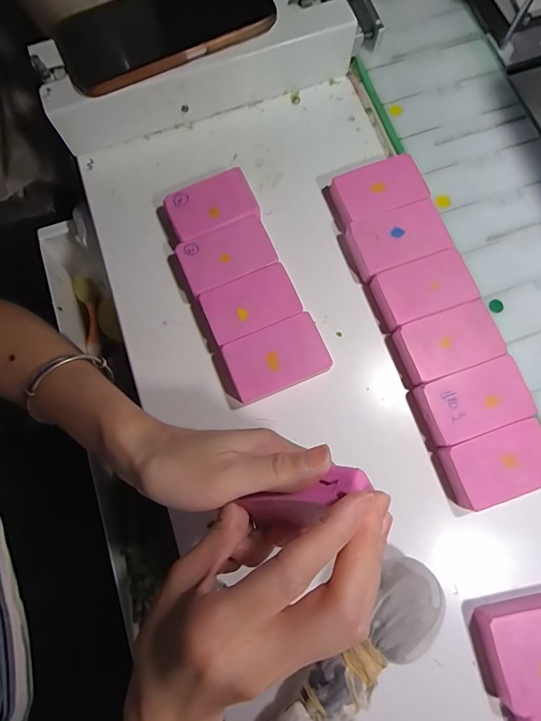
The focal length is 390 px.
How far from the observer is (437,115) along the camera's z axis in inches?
13.20

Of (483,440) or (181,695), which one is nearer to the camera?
(181,695)

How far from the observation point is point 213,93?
32.9cm

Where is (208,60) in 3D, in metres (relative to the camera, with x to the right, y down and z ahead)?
(-0.049, -0.236, 0.306)

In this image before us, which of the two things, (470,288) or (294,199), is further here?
(294,199)

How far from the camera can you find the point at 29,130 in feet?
1.432

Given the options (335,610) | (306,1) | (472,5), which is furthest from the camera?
(472,5)

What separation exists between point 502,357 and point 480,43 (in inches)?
11.70

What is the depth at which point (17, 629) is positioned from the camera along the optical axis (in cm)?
30.8

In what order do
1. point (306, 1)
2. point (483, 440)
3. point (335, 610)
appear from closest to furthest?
point (335, 610) < point (483, 440) < point (306, 1)

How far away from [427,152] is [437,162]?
0.012 m

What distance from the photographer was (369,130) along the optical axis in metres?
0.344

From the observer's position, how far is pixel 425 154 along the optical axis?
1.065 feet

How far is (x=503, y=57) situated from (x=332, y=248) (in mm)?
249

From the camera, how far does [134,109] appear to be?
12.52 inches

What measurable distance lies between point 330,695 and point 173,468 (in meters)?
0.153

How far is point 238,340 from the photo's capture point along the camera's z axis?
28.0cm

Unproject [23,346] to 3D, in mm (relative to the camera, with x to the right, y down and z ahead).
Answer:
(-166, -9, 262)

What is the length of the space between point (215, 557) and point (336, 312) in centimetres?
19.2

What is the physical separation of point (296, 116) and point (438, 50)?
144mm

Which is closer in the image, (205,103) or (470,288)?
(470,288)

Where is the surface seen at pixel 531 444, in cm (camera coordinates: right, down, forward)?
(17.2, 5.5, 25.7)

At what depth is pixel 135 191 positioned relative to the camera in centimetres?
33.0
